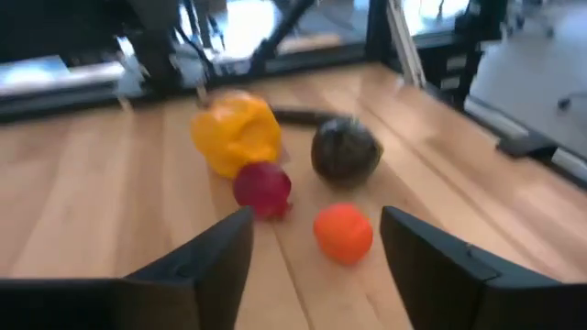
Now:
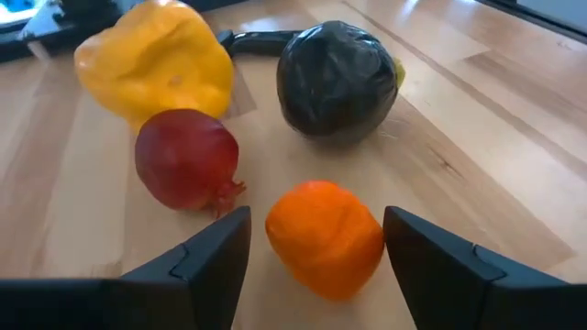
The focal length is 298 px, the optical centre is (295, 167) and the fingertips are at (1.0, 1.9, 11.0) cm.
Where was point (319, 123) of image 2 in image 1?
[336, 174]
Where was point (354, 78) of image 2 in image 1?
[357, 152]
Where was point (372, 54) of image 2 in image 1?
[368, 141]
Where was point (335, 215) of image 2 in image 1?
[350, 223]
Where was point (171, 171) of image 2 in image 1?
[258, 195]
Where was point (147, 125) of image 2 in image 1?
[243, 169]
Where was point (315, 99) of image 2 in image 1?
[334, 162]
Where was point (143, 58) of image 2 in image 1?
[241, 130]
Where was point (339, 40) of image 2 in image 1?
[351, 133]
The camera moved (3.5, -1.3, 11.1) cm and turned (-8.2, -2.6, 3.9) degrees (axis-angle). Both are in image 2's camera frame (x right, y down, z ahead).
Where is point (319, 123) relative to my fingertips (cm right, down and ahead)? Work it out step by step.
Match in image 1: (336, 174)
Lens distortion: small
Without the rotation = (336, 174) rotated by (8.2, 2.6, -3.9) degrees = (349, 128)
Parallax in x = 349 − 319 = 30 px
Pixels from centre = 349 − 295 = 54 px
Depth = (focal length × move right − pixels from centre × move ahead) / parallax = (298 × 3.5 − 54 × 11.1) / 30 = (1043 − 599.4) / 30 = 443.6 / 30 = 14.8 cm
Right of the camera = (x − centre x) × depth / focal length = (319 − 295) × 14.8 / 298 = 1.2 cm
Down from the camera = (y − centre y) × depth / focal length = (123 − 167) × 14.8 / 298 = -2.2 cm
From the fingertips = (right, down, depth) − fingertips = (1.2, -2.2, 14.8) − (1.0, 1.9, 11.0) = (0.2, -4.1, 3.8) cm
Between the fingers? no
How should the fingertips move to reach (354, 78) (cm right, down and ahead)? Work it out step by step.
Match in image 1: (357, 152)
Lens distortion: small
Without the rotation = (357, 152) rotated by (8.2, 2.6, -3.9) degrees = (370, 103)
Parallax in y = 103 − 78 = 25 px
Pixels from centre = 103 − 167 = -64 px
Depth = (focal length × move down − pixels from centre × move ahead) / parallax = (298 × (-1.3) − (-64) × 11.1) / 25 = (-387.4 − (-710.4)) / 25 = 323 / 25 = 12.9 cm
Right of the camera = (x − centre x) × depth / focal length = (354 − 295) × 12.9 / 298 = 2.6 cm
Down from the camera = (y − centre y) × depth / focal length = (78 − 167) × 12.9 / 298 = -3.9 cm
From the fingertips = (right, down, depth) − fingertips = (2.6, -3.9, 12.9) − (1.0, 1.9, 11.0) = (1.6, -5.8, 1.9) cm
Between the fingers? no
